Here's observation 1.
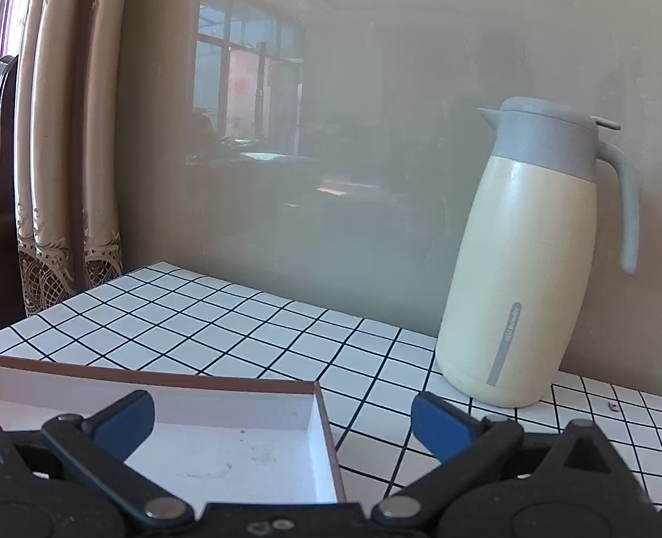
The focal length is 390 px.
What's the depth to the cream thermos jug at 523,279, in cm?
30.6 cm
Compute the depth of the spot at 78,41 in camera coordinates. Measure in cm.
45.7 cm
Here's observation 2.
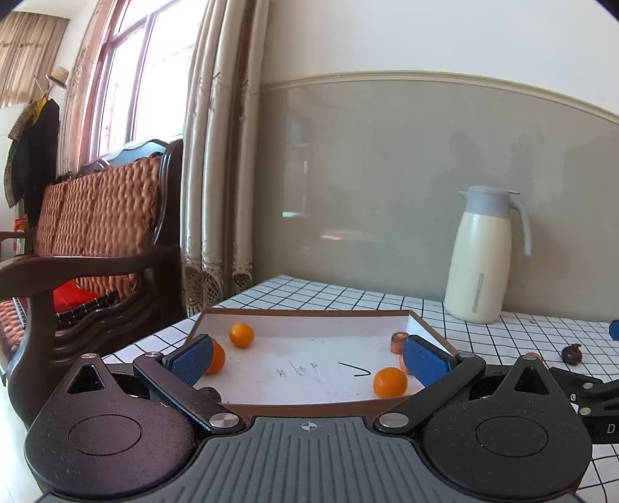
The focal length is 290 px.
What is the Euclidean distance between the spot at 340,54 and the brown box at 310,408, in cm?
83.0 cm
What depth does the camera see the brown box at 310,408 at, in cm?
23.1 cm
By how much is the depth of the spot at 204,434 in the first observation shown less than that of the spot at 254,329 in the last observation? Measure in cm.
16.6 cm
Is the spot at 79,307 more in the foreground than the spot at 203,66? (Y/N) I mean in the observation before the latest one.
Y
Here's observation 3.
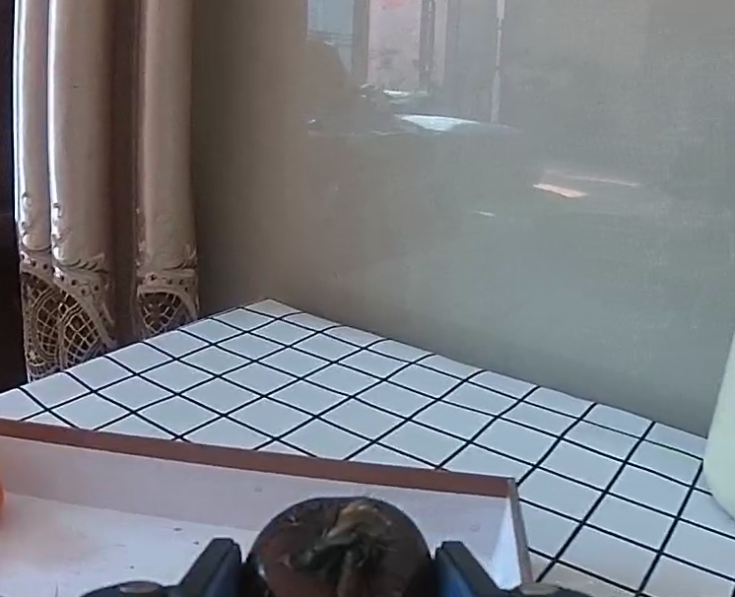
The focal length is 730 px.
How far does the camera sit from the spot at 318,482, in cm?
34.7 cm
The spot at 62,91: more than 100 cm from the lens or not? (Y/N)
N
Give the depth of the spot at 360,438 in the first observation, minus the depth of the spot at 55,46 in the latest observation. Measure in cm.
-33.3 cm
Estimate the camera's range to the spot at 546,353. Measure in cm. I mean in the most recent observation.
57.4 cm
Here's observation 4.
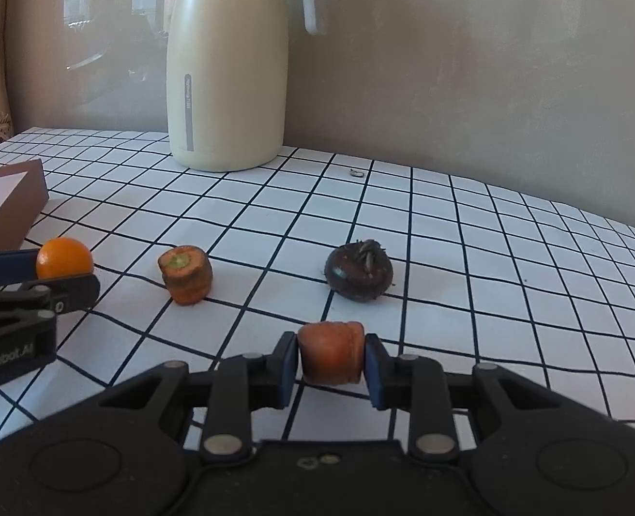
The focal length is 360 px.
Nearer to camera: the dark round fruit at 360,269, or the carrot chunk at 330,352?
the carrot chunk
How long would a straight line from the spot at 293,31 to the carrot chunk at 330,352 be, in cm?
39.8 cm
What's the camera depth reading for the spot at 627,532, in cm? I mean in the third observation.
37.6 cm
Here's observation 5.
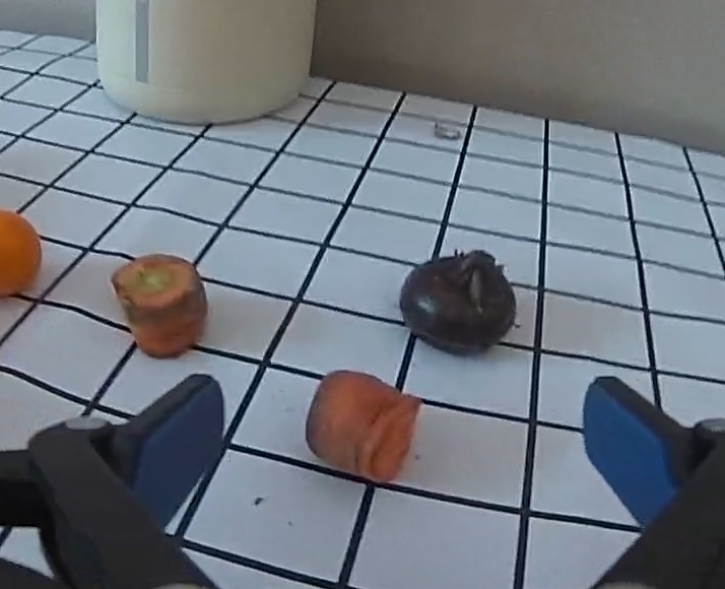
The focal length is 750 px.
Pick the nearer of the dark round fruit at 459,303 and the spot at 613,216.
the dark round fruit at 459,303
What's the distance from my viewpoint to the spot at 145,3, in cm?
37.2 cm
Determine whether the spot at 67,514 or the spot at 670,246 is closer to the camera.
the spot at 67,514
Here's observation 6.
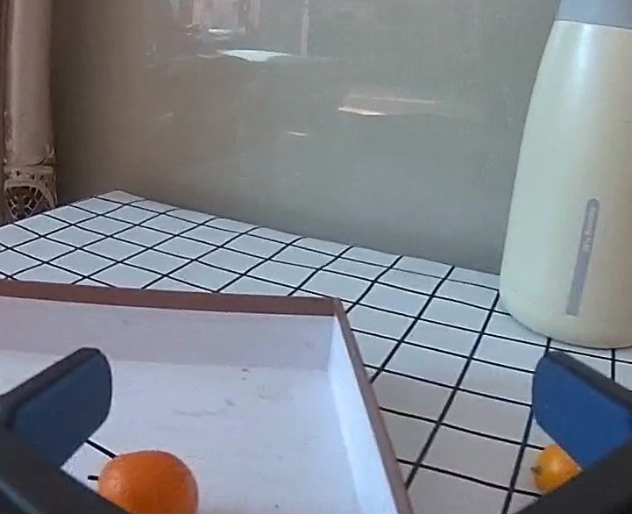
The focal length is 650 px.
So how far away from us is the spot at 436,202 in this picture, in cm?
58.9 cm
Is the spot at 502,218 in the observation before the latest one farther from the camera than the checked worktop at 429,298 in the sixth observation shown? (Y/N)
N
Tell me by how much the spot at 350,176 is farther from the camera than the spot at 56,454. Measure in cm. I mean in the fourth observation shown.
33.6 cm
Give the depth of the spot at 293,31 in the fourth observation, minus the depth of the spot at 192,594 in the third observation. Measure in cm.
28.0 cm
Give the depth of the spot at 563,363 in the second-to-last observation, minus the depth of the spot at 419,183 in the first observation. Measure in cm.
-17.2 cm
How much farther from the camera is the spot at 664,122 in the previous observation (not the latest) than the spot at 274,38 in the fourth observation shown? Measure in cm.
17.4 cm
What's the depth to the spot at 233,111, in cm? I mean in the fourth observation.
32.7 cm
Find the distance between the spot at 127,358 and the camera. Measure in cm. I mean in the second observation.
32.2 cm
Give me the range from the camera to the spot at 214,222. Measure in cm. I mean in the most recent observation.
63.9 cm
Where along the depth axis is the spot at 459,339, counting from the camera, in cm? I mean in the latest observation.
44.1 cm
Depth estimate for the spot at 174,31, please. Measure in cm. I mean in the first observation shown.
51.0 cm
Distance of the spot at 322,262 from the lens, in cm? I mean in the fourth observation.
25.8 cm
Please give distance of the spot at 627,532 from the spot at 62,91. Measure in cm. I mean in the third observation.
59.9 cm
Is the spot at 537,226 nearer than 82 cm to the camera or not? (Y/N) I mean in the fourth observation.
Y
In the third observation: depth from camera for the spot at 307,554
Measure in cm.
12.5 cm
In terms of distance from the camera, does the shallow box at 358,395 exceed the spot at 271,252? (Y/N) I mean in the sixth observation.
N
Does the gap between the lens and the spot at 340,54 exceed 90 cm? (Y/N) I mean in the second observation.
N
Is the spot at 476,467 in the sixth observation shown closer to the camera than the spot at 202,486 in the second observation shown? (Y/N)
N
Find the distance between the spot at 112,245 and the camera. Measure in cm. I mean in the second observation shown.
83.5 cm
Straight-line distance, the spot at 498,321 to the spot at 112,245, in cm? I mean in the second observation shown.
115.2 cm
